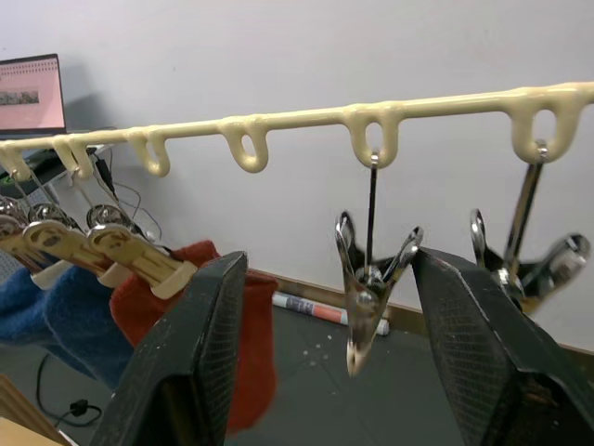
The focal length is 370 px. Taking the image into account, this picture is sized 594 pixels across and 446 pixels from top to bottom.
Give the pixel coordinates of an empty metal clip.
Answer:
[368, 279]

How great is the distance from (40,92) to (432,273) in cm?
130.9

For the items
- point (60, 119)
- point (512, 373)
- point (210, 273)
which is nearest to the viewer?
point (512, 373)

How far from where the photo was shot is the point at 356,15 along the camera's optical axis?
2.453 feet

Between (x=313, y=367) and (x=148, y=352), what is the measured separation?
3.360ft

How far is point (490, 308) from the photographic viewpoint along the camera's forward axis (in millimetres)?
69

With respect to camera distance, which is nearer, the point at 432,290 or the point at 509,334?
the point at 509,334

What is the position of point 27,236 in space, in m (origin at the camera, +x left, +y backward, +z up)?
(0.123, -0.161, -0.007)

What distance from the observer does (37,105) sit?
1059mm

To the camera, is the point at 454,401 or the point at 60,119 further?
the point at 60,119

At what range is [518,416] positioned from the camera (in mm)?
62

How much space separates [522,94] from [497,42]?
2.342 feet

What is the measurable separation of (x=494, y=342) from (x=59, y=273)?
0.718 ft

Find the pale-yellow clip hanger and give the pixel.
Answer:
[307, 118]

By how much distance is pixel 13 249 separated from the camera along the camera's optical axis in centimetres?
17.7

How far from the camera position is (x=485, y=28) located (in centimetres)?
67.7

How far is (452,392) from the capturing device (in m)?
0.080

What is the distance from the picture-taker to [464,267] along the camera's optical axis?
8.2cm

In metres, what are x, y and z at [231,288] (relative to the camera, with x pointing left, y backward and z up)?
(0.015, -0.084, -0.016)
